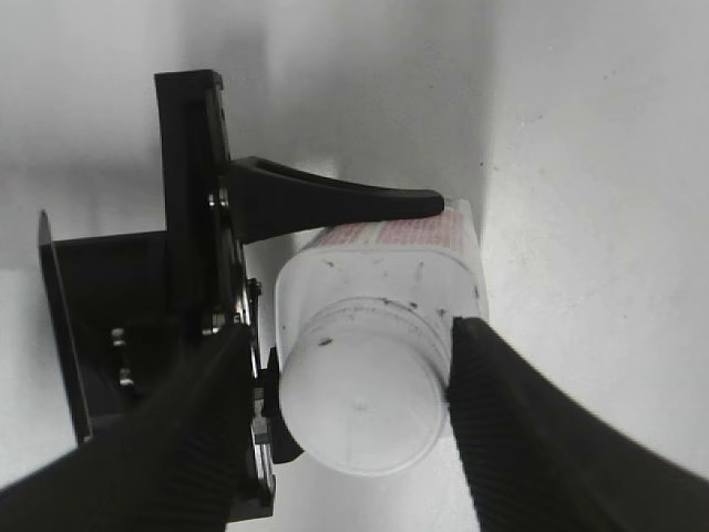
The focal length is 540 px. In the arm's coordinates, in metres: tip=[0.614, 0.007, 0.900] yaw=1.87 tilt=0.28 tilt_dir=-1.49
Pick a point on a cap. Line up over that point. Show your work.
Cap: pixel (359, 403)
Spot straight below the gripper: (351, 360)
Error right in the image ≈ 0.003 m
Error up in the image ≈ -0.008 m
Image right, in the arm's axes = (cos(yaw), sin(yaw)) = (cos(1.87), sin(1.87)) = (-0.295, 0.956)
Image up, in the arm's axes = (-sin(yaw), cos(yaw)) = (-0.956, -0.295)
Move = error right × image right + error up × image up = 0.003 × (-0.295, 0.956) + (-0.008) × (-0.956, -0.295) = (0.007, 0.005) m
New position = tip + move = (0.614, 0.007) + (0.007, 0.005) = (0.621, 0.012) m
Length of the move = √(0.007² + 0.005²) = 0.009 m
Already lined up (within 0.02 m)? 0.009 < 0.02, so yes
